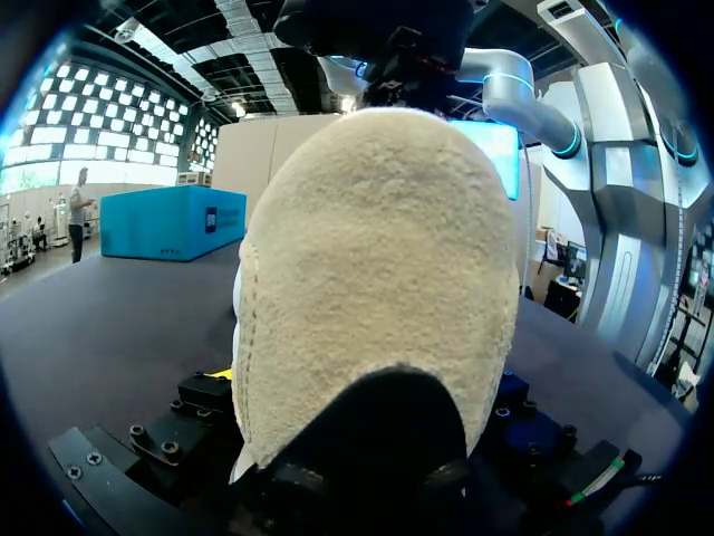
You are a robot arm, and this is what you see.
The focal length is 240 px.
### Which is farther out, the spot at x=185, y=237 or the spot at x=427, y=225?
the spot at x=185, y=237

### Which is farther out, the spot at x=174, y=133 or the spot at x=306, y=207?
the spot at x=174, y=133

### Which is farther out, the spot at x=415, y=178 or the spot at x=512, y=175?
the spot at x=512, y=175

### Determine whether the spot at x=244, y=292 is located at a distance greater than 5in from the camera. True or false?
false

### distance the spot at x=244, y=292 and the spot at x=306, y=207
roughly 1.2in

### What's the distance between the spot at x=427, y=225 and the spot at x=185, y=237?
roughly 17.2in

